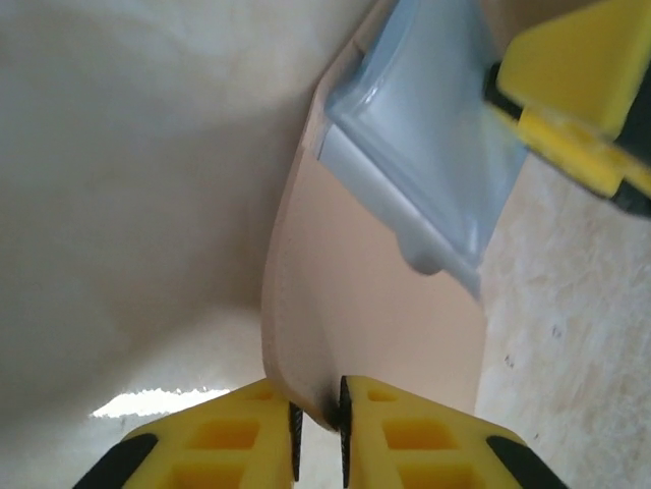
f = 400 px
Query: What is the distance between the camera and the point at <195, 385> (cm)? Round it.
Result: 11 cm
Query: How distant is the point at <524, 396> from the point at <222, 29> (cm)? Round it.
Result: 24 cm
Query: Compare the point at <601, 377> with the point at <34, 349>: which one is closer to the camera?
Result: the point at <34, 349>
Query: Which object lies further away from the lens, the point at <354, 367> or the point at <524, 396>?
Result: the point at <524, 396>
Query: the camera and the point at <393, 24> more than 30 cm apart? (yes/no)
Result: no
Query: Where along the depth axis is the point at <222, 29>, counting from the camera (cm)? Round it.
Result: 10 cm
